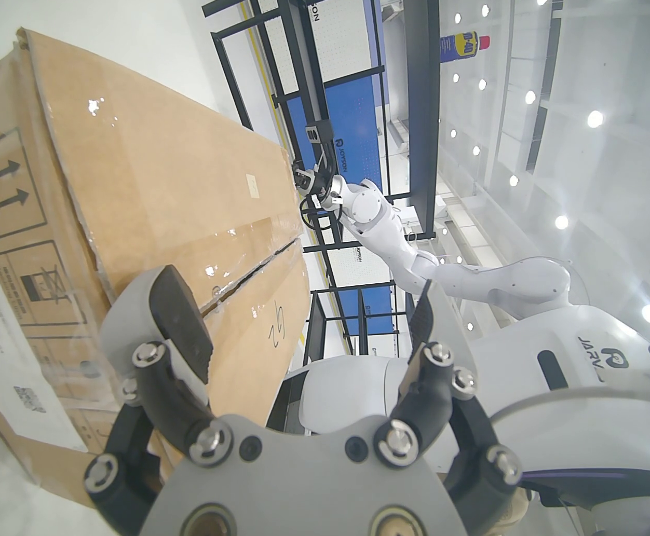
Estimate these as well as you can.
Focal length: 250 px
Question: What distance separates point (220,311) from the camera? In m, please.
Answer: 0.148m or so.

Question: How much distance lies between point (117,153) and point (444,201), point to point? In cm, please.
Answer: Estimated: 630.9cm.

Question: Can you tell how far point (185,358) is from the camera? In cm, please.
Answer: 7.6cm from the camera.

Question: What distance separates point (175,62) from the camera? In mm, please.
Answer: About 361mm from the camera.

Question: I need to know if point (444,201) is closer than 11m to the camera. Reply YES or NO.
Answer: YES

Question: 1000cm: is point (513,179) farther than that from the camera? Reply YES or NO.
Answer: NO

